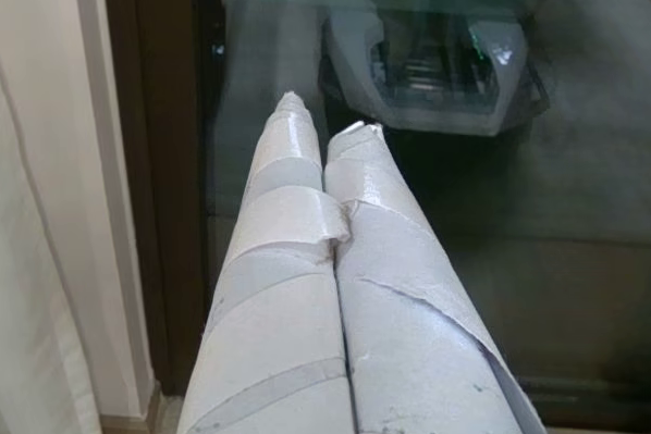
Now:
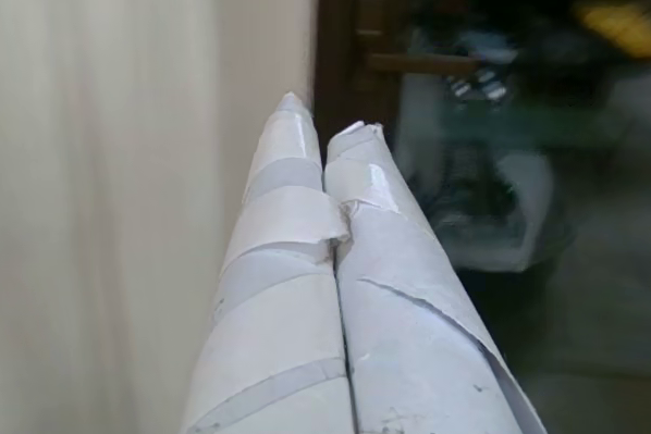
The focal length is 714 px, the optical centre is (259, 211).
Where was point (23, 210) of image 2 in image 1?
out of view
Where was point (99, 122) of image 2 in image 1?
out of view
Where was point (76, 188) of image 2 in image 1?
out of view
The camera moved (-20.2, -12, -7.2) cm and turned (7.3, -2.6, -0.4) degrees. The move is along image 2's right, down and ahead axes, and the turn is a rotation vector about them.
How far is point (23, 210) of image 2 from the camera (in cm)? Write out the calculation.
Same point in image 1: out of view, so can't triangulate
Depth by eye ≈ 68.0 cm
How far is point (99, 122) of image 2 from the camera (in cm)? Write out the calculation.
Same point in image 1: out of view, so can't triangulate
Depth by eye ≈ 68.8 cm
